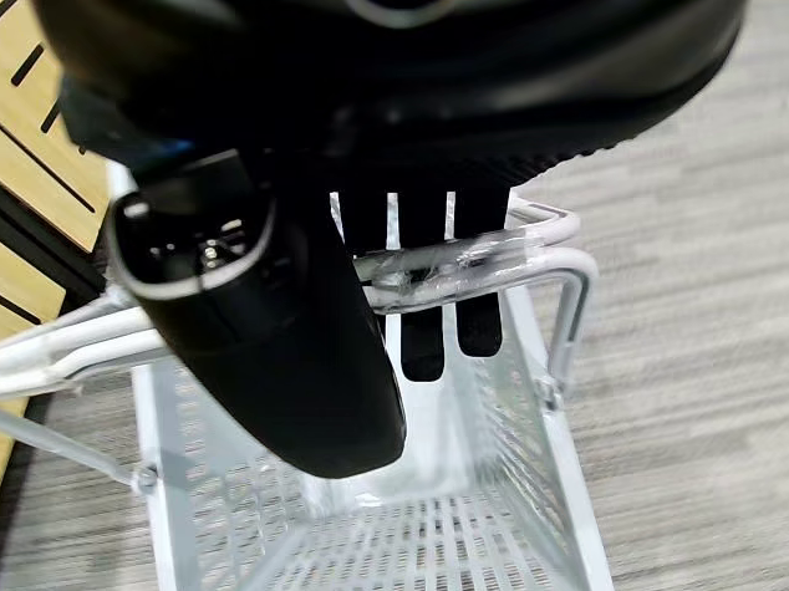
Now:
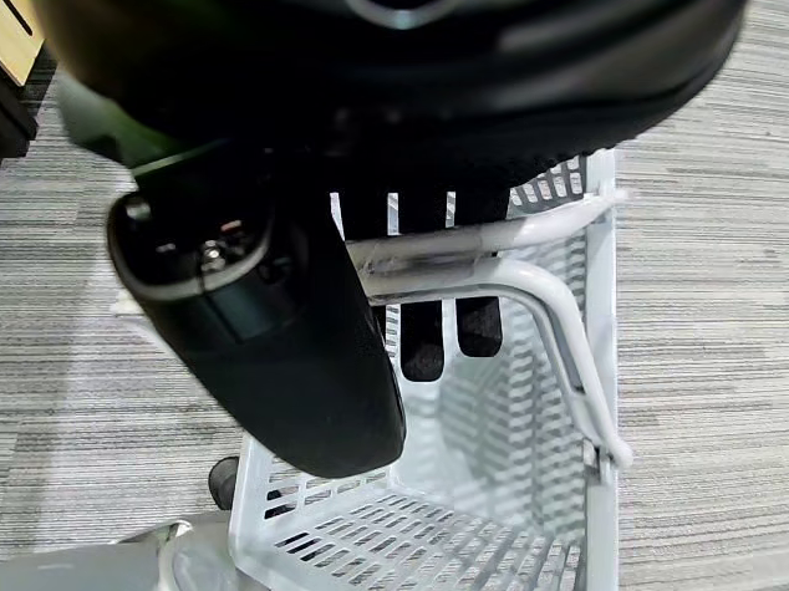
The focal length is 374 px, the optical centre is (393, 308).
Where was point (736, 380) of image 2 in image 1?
out of view
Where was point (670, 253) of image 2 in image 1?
[698, 254]
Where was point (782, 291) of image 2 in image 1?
out of view
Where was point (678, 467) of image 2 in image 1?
[777, 492]
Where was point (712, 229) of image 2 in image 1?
[740, 220]
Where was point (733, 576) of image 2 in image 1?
out of view
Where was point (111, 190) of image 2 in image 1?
hidden
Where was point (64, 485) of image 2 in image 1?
out of view
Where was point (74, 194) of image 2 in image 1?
hidden
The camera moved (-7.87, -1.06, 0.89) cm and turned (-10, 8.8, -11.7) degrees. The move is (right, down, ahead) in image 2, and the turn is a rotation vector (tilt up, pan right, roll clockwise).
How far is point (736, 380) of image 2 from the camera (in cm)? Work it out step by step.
In image 1: out of view, so can't triangulate
Depth ≈ 69.1 cm
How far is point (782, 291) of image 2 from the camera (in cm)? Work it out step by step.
In image 1: out of view, so can't triangulate
Depth ≈ 77.5 cm
